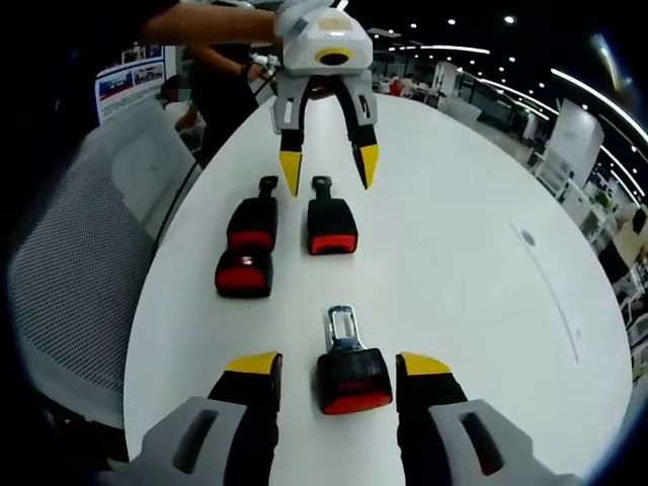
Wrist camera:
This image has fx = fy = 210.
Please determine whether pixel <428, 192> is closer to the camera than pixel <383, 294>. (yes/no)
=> No
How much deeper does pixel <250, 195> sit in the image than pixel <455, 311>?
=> Approximately 101 mm
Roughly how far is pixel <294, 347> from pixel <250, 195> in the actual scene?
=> Approximately 223 mm
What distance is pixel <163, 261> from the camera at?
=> Approximately 204 mm
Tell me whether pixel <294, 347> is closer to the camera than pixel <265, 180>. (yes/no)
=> Yes
